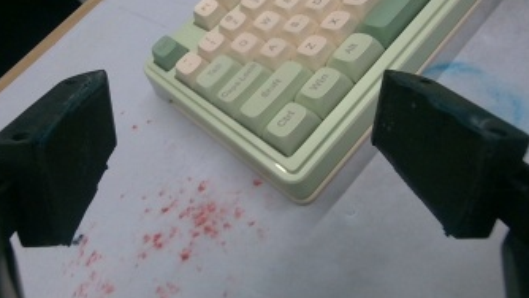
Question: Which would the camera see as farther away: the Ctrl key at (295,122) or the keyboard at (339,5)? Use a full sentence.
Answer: Of the Ctrl key at (295,122) and the keyboard at (339,5), the more distant from the viewpoint is the keyboard.

